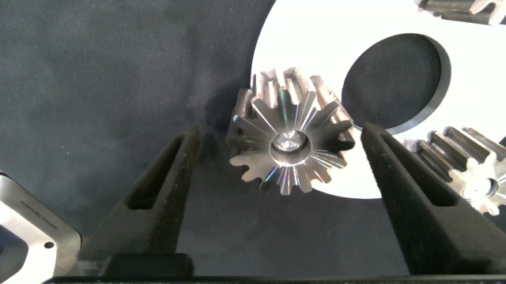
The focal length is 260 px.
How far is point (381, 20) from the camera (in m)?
0.108
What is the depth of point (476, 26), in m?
0.108
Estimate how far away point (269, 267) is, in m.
0.202
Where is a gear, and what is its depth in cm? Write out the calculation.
Location: (285, 133)
Edges: (232, 115), (348, 149)
Span in the image = √((348 - 232)² + (149 - 115)²) = 121 px
Actual span ≈ 4.8 cm
Depth = focal length × actual span / span in the image = 260 × 4.8 / 121 = 10.3 cm
